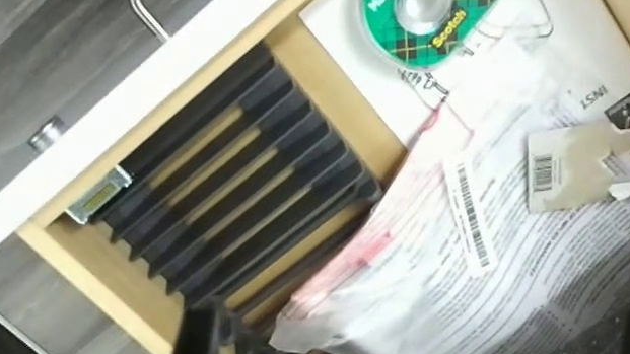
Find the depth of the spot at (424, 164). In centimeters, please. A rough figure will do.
48cm

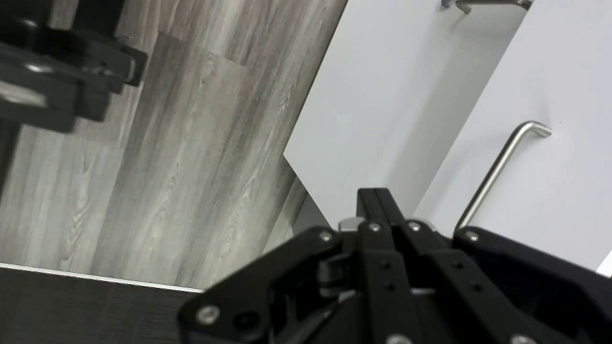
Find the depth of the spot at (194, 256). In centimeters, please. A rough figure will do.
101cm

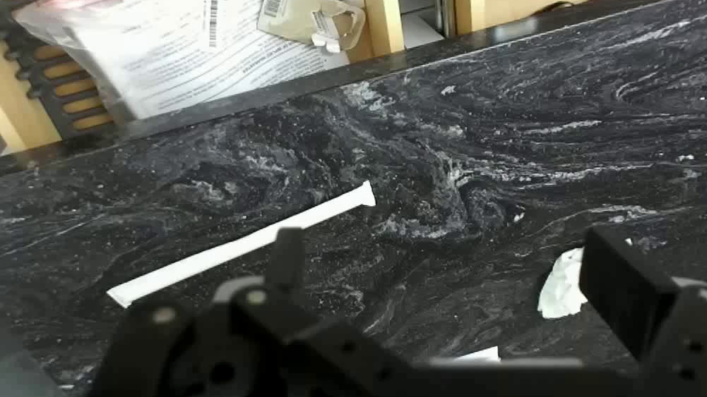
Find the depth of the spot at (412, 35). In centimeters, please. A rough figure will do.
52cm

